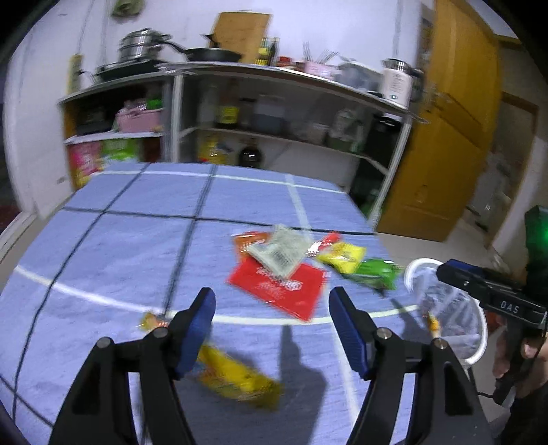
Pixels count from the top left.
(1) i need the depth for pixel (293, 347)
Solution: 16.6cm
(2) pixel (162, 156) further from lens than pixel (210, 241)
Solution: Yes
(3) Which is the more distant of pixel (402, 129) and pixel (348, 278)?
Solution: Pixel (402, 129)
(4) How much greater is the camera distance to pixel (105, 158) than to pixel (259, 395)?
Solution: 66.4cm
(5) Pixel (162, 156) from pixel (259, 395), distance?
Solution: 91.1cm
